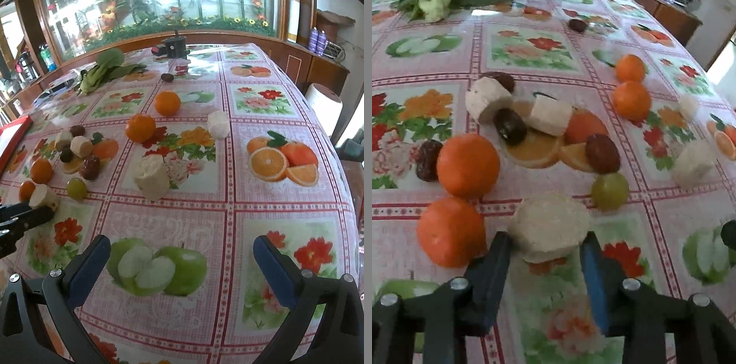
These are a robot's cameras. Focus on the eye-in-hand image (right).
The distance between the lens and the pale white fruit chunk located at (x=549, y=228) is 110 mm.
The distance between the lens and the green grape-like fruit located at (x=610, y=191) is 141 mm.
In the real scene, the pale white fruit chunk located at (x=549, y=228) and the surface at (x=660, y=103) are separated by 215 mm, point to point.
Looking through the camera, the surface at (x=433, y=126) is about 151 mm away.
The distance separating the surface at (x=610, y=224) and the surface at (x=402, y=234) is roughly 127 mm.
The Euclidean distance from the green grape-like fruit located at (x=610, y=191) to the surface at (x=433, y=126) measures 127 mm.
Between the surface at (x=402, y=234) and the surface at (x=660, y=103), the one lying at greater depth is the surface at (x=660, y=103).
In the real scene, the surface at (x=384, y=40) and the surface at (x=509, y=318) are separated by 301 mm, point to point.
